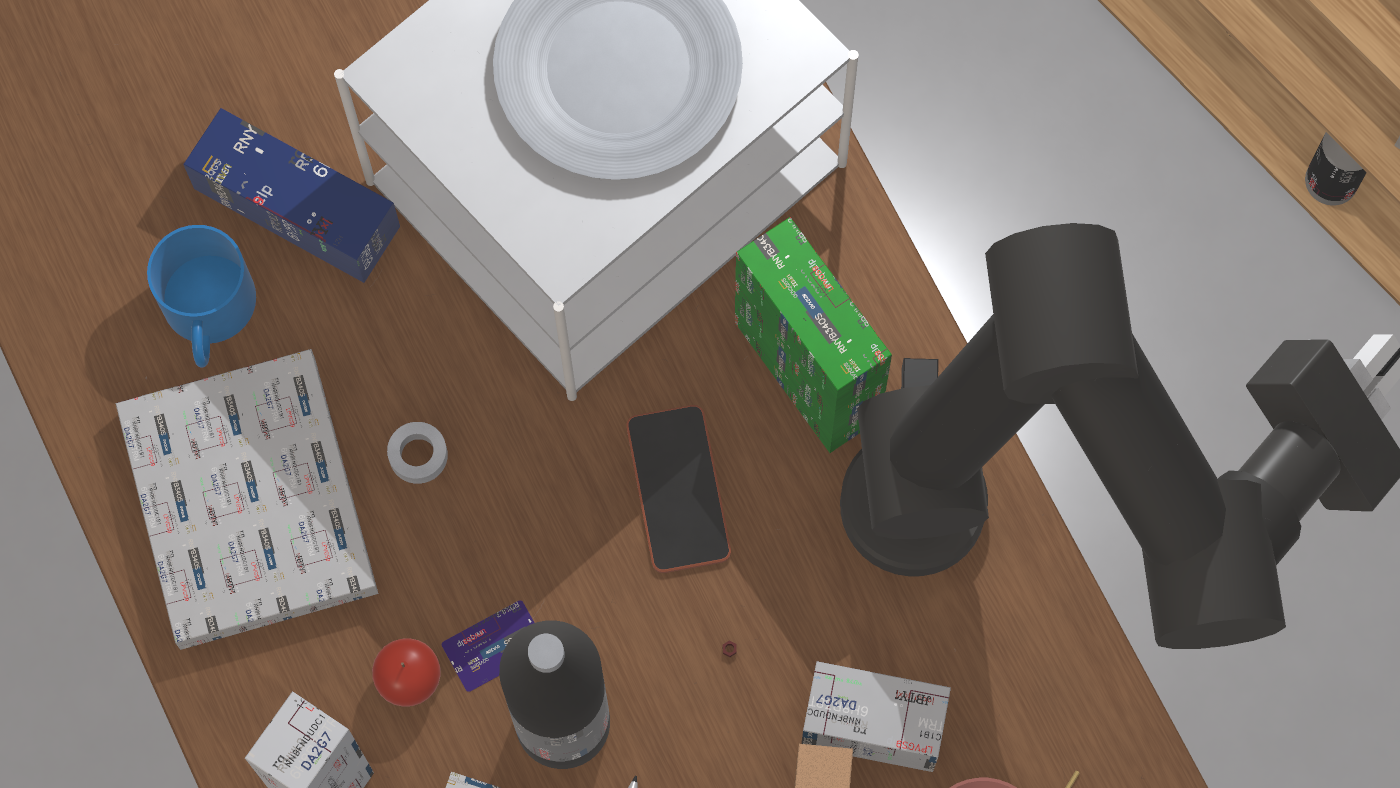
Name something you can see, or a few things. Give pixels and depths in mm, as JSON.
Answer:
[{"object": "bottle", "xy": [555, 693], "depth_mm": 2721}, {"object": "card", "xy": [485, 645], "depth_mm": 3002}]

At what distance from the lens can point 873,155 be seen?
385.8cm

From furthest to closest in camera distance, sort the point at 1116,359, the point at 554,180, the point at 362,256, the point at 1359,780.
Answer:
the point at 1359,780, the point at 362,256, the point at 554,180, the point at 1116,359

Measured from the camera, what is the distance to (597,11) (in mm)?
2886

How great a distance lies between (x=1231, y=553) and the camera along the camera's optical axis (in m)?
2.538

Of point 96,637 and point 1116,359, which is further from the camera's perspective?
point 96,637

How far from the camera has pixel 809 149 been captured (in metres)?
3.135

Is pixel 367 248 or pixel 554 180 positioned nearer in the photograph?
pixel 554 180

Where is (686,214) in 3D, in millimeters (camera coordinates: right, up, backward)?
(-12, 166, -2975)

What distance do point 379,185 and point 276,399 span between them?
0.792 feet

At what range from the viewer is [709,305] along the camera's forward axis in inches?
121.98

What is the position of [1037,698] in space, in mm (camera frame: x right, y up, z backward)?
(313, -282, -2986)

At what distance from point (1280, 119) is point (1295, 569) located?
55.2cm

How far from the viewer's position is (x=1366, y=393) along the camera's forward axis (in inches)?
105.12

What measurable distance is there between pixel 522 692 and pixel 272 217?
59.7cm

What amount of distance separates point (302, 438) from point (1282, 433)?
3.087 feet

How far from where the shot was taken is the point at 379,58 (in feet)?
9.444

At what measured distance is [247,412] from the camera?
3.037 meters
